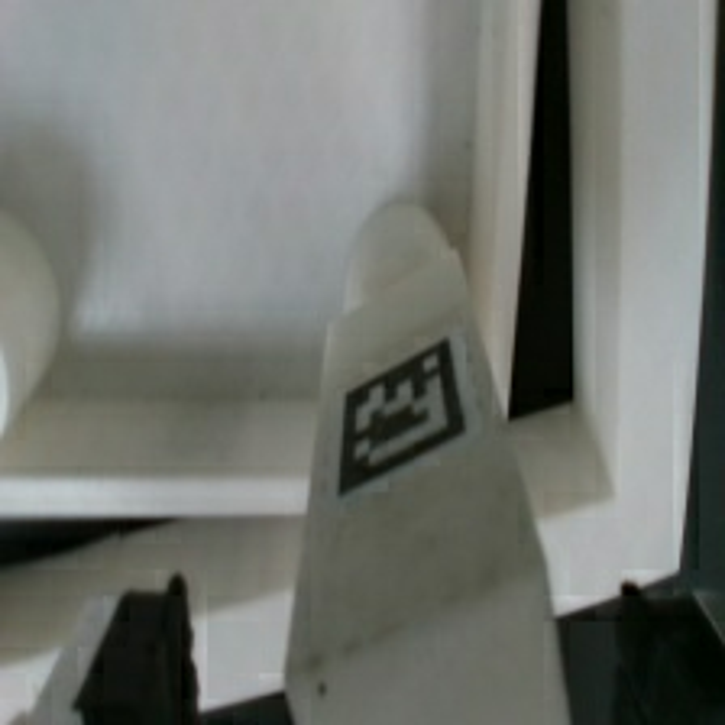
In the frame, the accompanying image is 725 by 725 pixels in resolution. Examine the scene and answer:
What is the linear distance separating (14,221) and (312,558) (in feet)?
0.382

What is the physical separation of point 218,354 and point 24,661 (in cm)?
7.5

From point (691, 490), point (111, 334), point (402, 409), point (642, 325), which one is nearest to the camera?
point (402, 409)

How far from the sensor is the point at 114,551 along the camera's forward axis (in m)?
0.165

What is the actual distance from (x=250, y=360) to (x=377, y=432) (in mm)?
76

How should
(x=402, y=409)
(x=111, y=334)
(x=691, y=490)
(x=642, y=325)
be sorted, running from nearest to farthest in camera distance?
1. (x=402, y=409)
2. (x=642, y=325)
3. (x=111, y=334)
4. (x=691, y=490)

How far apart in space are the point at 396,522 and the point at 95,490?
0.104m

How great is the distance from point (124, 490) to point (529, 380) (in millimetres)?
120

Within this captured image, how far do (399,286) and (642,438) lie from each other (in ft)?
0.230

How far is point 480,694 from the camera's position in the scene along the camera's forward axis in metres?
0.059

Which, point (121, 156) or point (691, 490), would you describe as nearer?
point (121, 156)

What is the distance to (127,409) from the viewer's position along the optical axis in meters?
0.154

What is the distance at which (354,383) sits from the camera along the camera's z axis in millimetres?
99

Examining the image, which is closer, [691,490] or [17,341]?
[17,341]

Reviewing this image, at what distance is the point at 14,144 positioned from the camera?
13.5cm

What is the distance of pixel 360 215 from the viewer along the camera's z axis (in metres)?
0.143

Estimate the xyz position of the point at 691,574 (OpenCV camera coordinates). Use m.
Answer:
(0.116, 0.044, 0.184)

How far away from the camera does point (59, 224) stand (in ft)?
0.460

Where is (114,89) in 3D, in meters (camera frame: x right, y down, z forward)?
(-0.065, -0.039, 0.133)

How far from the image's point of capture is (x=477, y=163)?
0.139m

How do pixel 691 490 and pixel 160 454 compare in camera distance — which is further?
pixel 691 490

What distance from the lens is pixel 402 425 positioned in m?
0.083

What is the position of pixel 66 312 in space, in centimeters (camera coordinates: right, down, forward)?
(-8.5, -0.7, 14.5)
